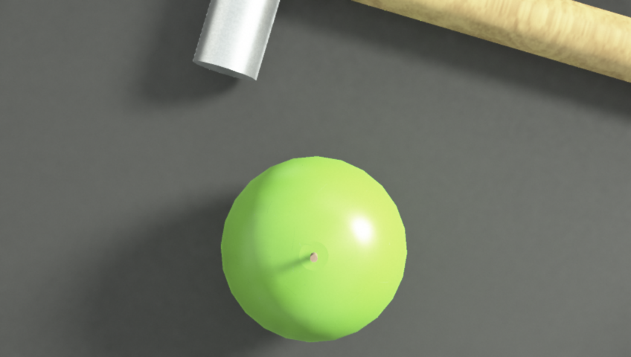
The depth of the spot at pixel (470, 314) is 34 cm.
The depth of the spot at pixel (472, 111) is 34 cm.
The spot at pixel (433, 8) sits 32 cm from the camera.
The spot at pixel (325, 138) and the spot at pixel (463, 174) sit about 6 cm from each other.
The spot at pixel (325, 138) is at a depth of 34 cm.
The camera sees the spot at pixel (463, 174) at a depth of 34 cm.
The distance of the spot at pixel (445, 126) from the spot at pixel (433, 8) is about 5 cm.
